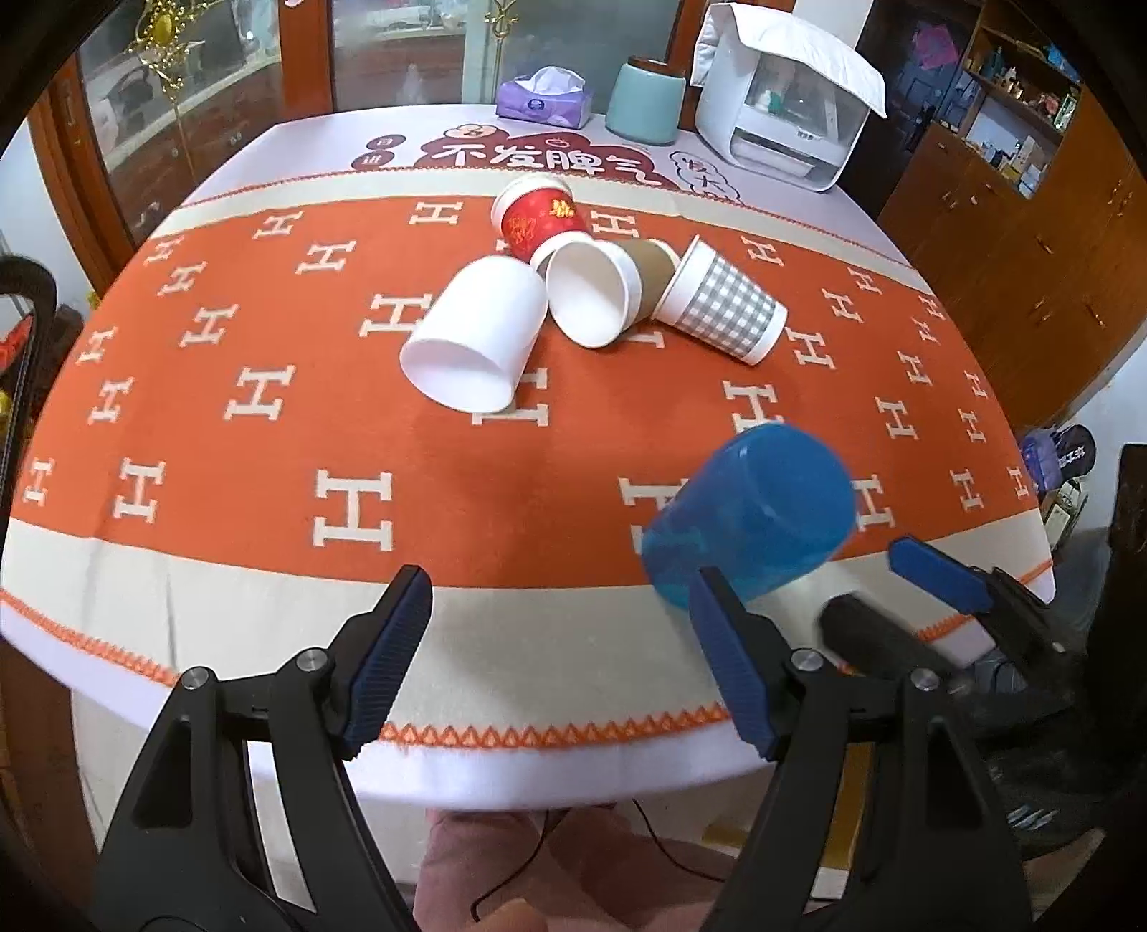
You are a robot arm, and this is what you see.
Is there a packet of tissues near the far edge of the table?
Yes, a purple tissue packet sits near the far edge.
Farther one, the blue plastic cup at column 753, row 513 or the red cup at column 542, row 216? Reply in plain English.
I'd go with the red cup.
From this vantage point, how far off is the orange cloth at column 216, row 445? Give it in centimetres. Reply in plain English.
Approximately 23.0 cm.
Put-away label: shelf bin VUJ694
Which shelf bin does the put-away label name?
Shelf bin VUJ694
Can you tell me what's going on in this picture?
Black gripper fingers reach over a table with an orange and cream cloth patterned with the letter H, where several cups lie on their sides and household items stand at the back.
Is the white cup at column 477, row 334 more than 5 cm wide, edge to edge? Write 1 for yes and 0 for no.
1
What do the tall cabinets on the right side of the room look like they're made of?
Brown wood
